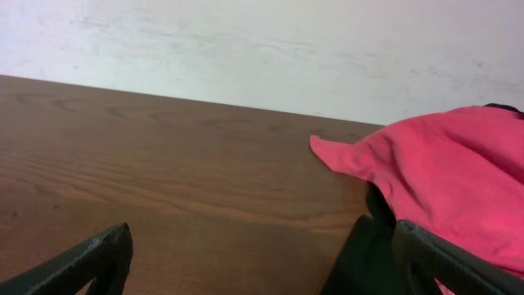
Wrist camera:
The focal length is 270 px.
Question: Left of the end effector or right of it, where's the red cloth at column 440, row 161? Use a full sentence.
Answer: Aligning the TCP with the red cloth at column 440, row 161 requires a shift to the right.

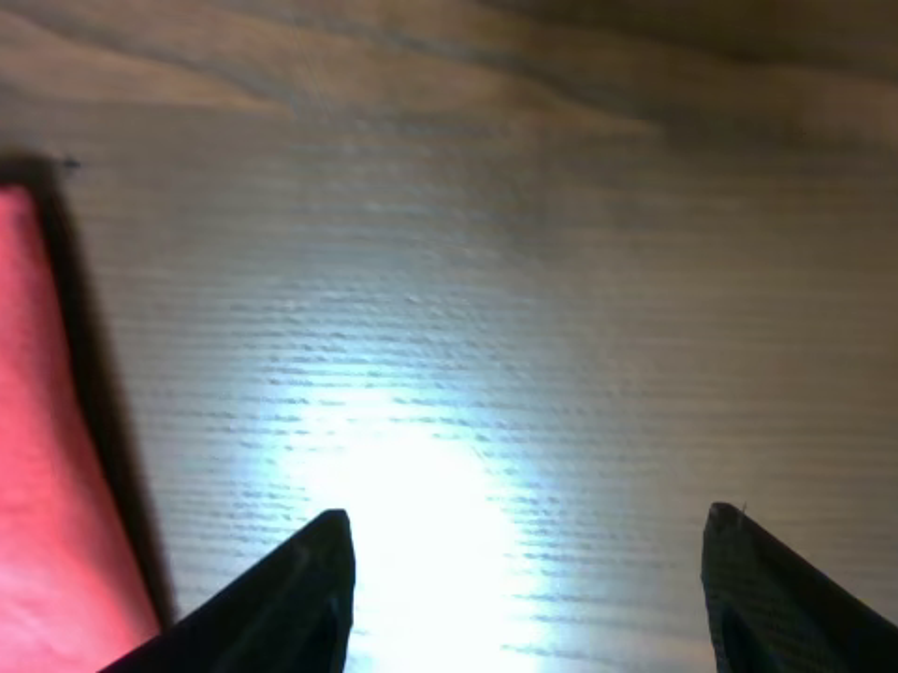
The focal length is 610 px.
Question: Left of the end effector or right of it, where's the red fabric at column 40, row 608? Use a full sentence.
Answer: Aligning the TCP with the red fabric at column 40, row 608 requires a shift to the left.

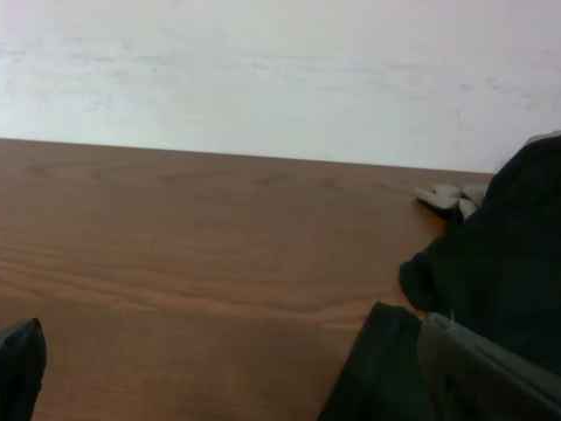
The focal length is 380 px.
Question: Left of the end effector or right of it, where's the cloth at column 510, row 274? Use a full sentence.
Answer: Aligning the TCP with the cloth at column 510, row 274 requires a shift to the right.

